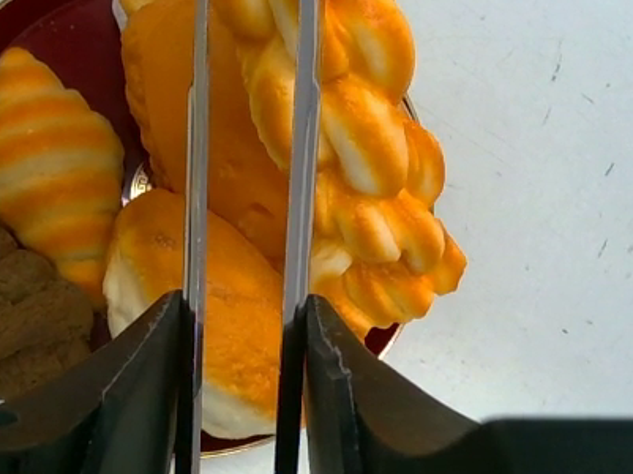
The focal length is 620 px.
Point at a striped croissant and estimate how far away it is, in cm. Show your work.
Pixel: (43, 168)
Edge pixels: (11, 228), (104, 120)
Span in pixels = sqrt((104 - 11)^2 + (228 - 120)^2) = 143 px
Real span ≈ 7.6 cm
Distance from the camera = focal length * real span / span in pixels = 620 * 7.6 / 143 = 33.0 cm
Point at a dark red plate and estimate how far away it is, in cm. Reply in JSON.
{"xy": [60, 18], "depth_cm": 37.1}
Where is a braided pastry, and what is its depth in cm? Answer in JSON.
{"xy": [384, 253], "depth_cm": 18.7}
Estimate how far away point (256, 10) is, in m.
0.182
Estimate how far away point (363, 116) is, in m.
0.180
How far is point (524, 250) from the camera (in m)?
0.432
